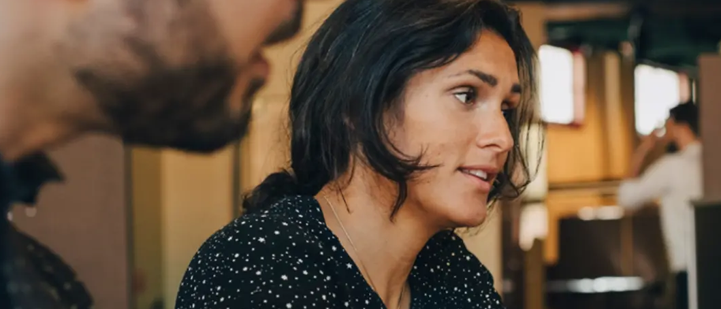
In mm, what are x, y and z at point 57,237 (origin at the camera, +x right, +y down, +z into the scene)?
(-730, 202, 2772)

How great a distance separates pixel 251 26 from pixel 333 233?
78 centimetres

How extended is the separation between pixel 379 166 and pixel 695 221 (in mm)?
1476

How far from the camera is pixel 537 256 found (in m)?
7.47

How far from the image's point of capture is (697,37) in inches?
456

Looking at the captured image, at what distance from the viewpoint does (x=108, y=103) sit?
35 centimetres

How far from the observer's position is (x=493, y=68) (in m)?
1.17

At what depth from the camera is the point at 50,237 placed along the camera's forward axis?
2.72 m

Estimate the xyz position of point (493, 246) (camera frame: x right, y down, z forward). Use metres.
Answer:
(0.48, 0.33, 3.97)

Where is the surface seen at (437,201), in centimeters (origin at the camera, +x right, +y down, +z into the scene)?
(8, 5, 113)

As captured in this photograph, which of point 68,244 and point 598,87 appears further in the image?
point 598,87

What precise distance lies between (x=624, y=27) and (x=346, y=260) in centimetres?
1094

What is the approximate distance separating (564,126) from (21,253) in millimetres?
9976

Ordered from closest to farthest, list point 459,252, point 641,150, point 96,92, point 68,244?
point 96,92
point 459,252
point 68,244
point 641,150

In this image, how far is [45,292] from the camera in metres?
0.41

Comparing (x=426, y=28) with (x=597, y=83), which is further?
(x=597, y=83)

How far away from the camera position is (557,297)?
7.32 meters

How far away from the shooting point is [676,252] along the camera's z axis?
471 centimetres

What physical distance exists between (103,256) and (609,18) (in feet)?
27.4

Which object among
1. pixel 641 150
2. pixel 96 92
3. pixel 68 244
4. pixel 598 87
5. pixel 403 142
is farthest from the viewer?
pixel 598 87

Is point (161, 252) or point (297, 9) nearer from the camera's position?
point (297, 9)

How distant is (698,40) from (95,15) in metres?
12.0

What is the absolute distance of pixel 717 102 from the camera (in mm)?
2503
